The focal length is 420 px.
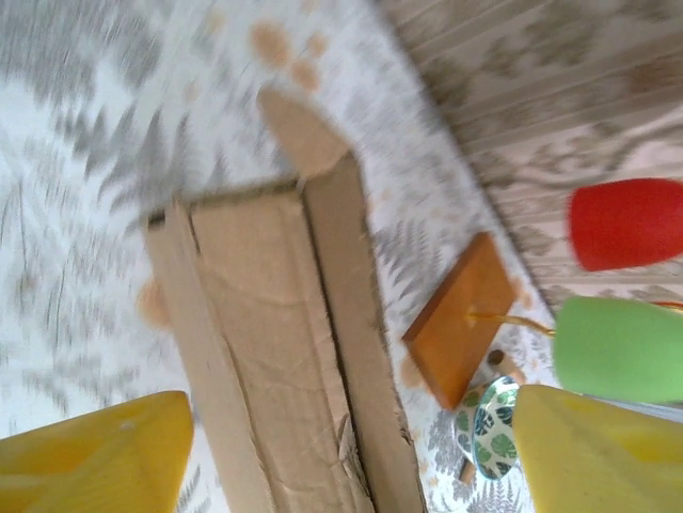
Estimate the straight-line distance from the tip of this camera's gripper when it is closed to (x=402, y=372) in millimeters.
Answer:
393

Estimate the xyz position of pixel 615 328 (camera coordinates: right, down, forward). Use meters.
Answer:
(0.200, 0.053, 0.305)

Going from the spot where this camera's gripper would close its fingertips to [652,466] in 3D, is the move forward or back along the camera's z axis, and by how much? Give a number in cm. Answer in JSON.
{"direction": "back", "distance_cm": 3.3}

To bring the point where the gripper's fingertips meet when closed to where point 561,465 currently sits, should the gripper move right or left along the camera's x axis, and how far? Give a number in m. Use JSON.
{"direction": "right", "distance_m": 0.035}

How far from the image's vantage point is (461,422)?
48.7 centimetres

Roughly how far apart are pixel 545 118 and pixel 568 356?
290 millimetres

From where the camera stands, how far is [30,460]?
0.07 m

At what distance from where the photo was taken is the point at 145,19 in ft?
0.99

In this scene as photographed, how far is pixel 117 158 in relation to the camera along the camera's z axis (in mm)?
286

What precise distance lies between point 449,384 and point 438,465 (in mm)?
104

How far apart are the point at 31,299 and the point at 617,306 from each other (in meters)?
0.41

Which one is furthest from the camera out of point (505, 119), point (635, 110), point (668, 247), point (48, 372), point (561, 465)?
point (505, 119)

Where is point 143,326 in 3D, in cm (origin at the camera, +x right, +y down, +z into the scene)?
(-14.3, 4.9, 29.3)

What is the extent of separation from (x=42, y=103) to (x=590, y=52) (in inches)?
18.41

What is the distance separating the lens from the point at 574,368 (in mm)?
322

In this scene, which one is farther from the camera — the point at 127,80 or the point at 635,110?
the point at 635,110

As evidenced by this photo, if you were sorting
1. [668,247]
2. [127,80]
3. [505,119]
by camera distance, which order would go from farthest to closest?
[505,119], [668,247], [127,80]

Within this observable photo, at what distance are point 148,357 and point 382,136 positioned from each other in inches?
12.62

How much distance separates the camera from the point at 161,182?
304mm

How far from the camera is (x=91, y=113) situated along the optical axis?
0.28m

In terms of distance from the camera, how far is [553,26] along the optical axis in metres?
0.40

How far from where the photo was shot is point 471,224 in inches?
22.47

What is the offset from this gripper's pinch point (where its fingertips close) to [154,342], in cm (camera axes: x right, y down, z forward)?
(-13.9, 2.7, 20.3)

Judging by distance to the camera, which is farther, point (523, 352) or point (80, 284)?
point (523, 352)

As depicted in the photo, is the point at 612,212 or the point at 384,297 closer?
the point at 612,212

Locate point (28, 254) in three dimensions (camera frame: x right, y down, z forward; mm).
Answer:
(-193, -1, 251)

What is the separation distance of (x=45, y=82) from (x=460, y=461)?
1.891ft
